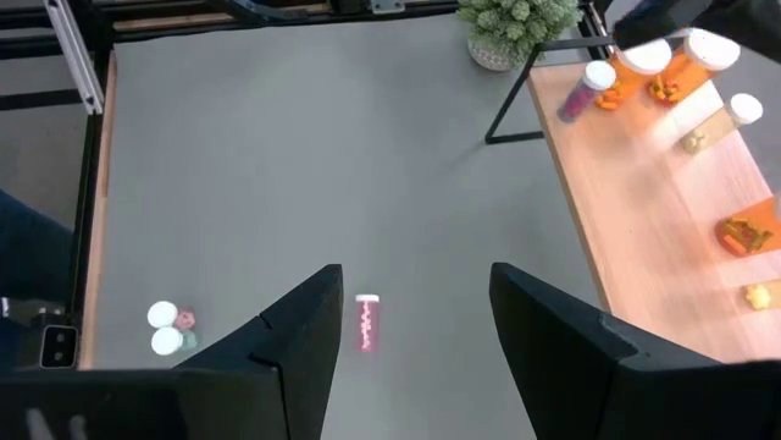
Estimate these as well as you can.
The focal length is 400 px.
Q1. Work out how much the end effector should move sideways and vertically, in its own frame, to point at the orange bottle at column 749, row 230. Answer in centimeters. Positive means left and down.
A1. -29.8, 7.1

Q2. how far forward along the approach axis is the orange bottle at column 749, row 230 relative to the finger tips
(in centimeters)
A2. 21.5

